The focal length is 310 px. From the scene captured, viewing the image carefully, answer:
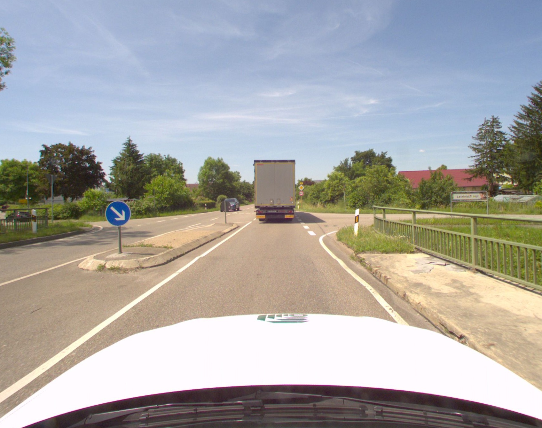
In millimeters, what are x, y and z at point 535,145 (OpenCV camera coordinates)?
(51662, -13156, 58619)

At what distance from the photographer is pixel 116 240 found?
1191cm

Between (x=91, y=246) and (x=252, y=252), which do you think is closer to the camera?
(x=252, y=252)

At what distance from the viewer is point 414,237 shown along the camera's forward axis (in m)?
7.56

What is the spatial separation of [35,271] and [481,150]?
91.6 m

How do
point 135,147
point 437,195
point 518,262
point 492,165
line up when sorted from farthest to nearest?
point 492,165 > point 135,147 > point 437,195 > point 518,262

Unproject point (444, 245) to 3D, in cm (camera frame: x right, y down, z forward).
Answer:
(352, 61, 625)

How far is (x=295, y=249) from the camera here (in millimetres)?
9227

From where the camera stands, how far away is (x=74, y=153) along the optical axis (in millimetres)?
55106

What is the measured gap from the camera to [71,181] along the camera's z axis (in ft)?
176

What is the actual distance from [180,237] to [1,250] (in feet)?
17.7

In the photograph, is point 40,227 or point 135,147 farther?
point 135,147

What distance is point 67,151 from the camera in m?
52.8

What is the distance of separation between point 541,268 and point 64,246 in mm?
12342

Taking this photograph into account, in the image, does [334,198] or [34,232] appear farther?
[334,198]

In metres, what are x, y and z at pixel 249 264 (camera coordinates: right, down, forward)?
(-0.48, 1.14, 7.24)

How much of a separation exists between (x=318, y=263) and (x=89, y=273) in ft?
16.3

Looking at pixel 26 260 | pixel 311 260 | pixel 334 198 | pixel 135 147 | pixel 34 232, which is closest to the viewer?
pixel 311 260

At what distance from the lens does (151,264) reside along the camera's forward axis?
281 inches

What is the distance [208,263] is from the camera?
748 centimetres

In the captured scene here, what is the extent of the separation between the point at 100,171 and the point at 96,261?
193 ft

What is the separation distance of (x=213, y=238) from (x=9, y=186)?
8059 cm

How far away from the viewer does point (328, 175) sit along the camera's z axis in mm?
42938
